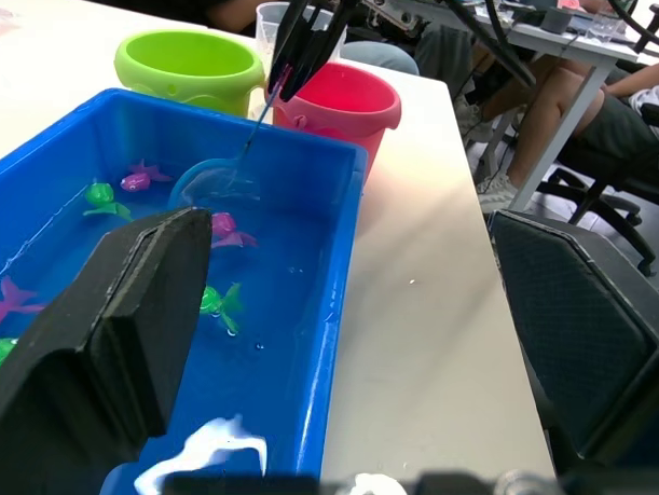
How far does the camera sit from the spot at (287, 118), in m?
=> Roughly 0.304 metres from the viewpoint.
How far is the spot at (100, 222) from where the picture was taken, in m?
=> That's 0.283 metres.
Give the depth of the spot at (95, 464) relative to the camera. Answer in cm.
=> Depth: 6.1 centimetres.
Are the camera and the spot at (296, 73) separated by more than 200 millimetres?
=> yes
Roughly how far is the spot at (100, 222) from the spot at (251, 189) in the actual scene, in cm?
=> Best guess: 10.3 centimetres.
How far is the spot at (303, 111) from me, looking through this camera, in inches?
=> 11.6 inches from the camera.
